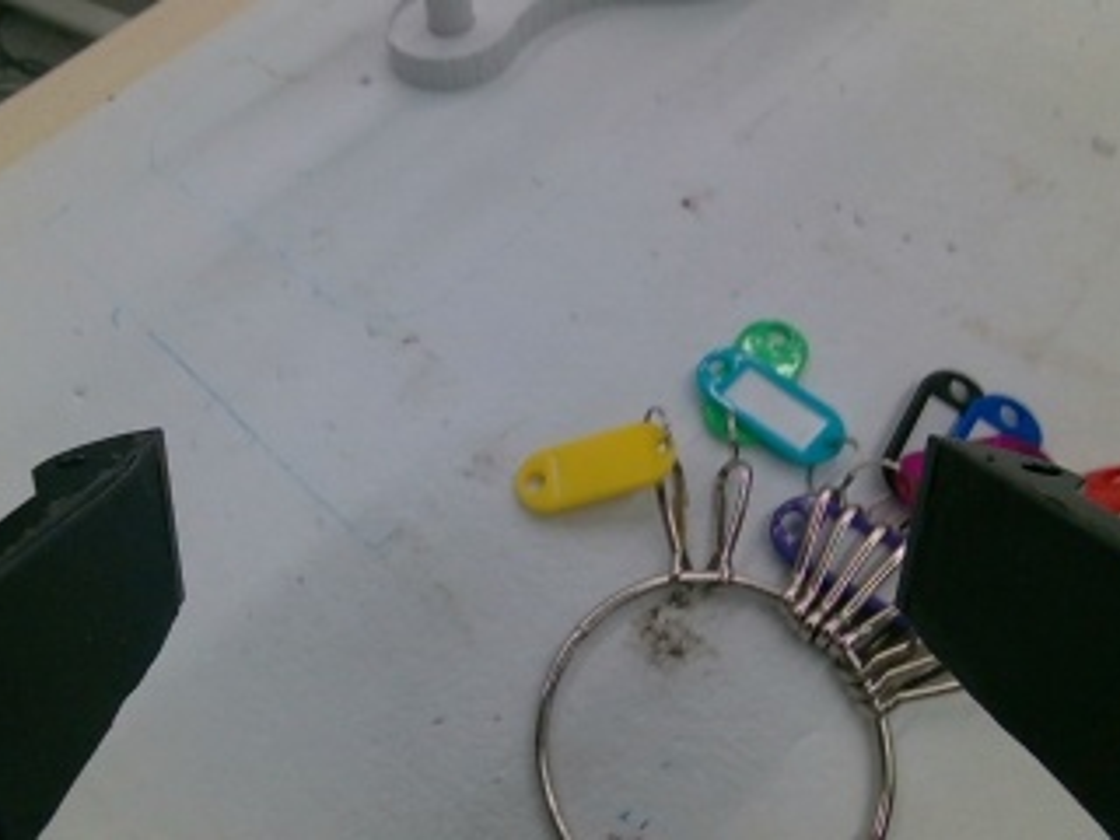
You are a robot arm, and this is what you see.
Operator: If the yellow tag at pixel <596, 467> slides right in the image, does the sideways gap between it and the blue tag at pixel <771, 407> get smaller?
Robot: yes
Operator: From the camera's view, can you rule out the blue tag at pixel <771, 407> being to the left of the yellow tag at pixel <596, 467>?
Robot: yes
